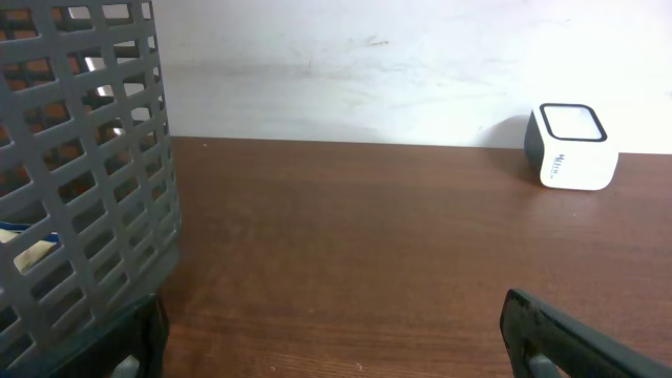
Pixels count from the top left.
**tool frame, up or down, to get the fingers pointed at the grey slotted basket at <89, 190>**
It's down in the gripper's frame.

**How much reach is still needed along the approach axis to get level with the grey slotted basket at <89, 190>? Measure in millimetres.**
Close to 133 millimetres.

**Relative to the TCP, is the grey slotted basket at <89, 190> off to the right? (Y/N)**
N.

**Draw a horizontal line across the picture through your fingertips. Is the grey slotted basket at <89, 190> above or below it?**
The grey slotted basket at <89, 190> appears above the fingertips in the picture.

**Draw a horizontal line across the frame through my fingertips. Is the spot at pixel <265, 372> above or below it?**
In the frame, the spot at pixel <265, 372> is below the fingertips.

